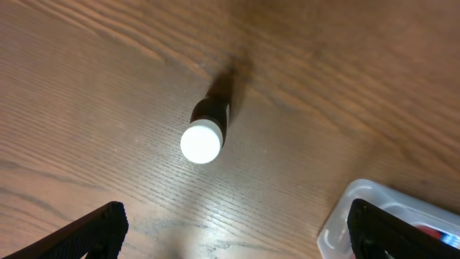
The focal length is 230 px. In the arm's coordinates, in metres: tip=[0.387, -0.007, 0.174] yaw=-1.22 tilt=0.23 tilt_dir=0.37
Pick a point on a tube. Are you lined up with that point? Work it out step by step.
Tube: at (203, 138)
Going straight down, the gripper lands at: (232, 123)
Error right in the picture ~ -0.019 m
Error up in the picture ~ 0.011 m (as if seen from straight overhead; perspective puts the point's pixel below the landing spot)
Picture right, in the arm's axes = (cos(yaw), sin(yaw)) = (cos(-1.22), sin(-1.22)) = (0.344, -0.939)
Picture up, in the arm's axes = (-sin(yaw), cos(yaw)) = (0.939, 0.344)
Move = error right * picture right + error up * picture up = -0.019 * (0.344, -0.939) + 0.011 * (0.939, 0.344) = (0.004, 0.022) m
Goal = tip + move = (0.387, -0.007) + (0.004, 0.022) = (0.391, 0.015) m
Distance to move = sqrt(0.004**2 + 0.022**2) = 0.022 m
Lined up (within 0.02 m)? 0.022 >= 0.02, so no
